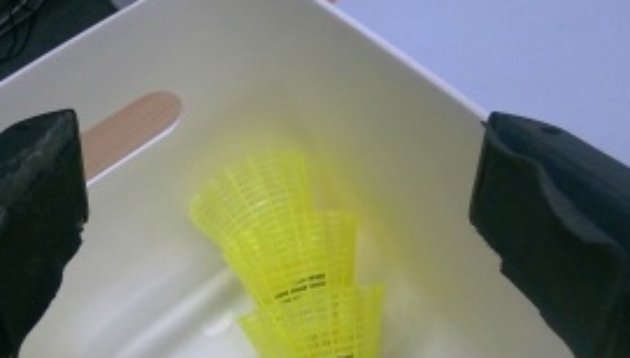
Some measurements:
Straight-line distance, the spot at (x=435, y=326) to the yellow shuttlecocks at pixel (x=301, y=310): 6.8 centimetres.
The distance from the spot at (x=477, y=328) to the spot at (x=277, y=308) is 8.5 centimetres.
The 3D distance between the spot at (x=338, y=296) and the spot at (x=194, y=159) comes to 8.9 centimetres.
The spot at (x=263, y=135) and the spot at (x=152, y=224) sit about 7.0 centimetres from each other.
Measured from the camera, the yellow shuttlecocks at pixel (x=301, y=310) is 21.4 centimetres away.
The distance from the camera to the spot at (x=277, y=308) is 21.5 centimetres.
